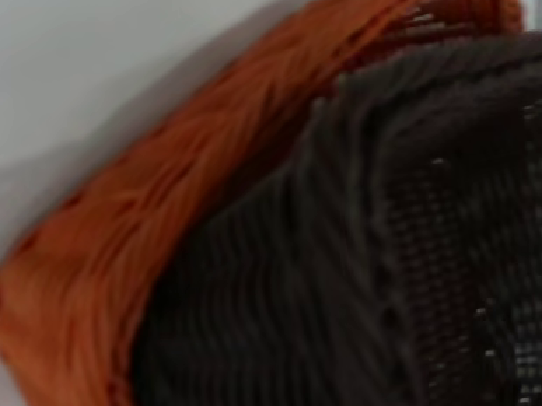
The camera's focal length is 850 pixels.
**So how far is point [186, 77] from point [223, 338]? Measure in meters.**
around 0.164 m

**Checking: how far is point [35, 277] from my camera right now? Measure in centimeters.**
around 26.7 cm

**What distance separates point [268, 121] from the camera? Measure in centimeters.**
around 27.4 cm

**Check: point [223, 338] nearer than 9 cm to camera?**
no

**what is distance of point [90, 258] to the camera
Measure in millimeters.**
around 250 mm

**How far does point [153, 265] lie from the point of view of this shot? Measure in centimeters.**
around 23.6 cm

